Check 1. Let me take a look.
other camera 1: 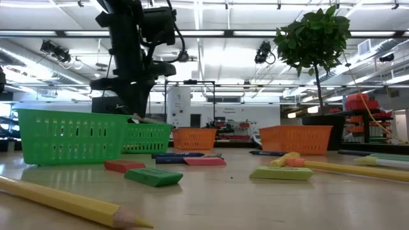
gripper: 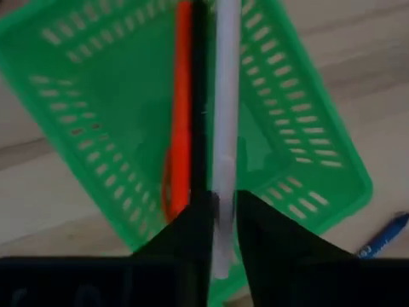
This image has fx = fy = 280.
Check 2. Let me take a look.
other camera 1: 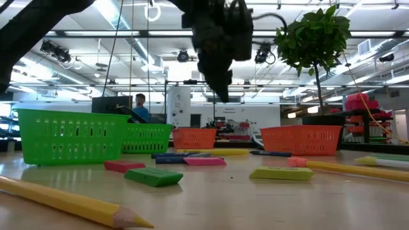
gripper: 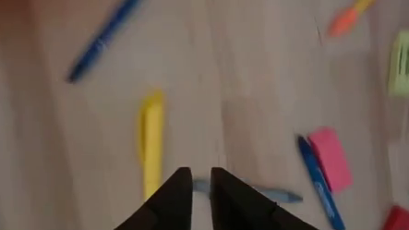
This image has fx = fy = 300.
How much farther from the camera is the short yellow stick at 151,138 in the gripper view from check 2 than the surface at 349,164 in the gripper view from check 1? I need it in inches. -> 2.5
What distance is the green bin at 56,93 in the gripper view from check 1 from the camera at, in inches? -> 5.3
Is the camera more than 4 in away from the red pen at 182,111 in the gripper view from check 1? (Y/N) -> Y.
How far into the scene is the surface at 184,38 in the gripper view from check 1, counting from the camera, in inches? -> 6.2
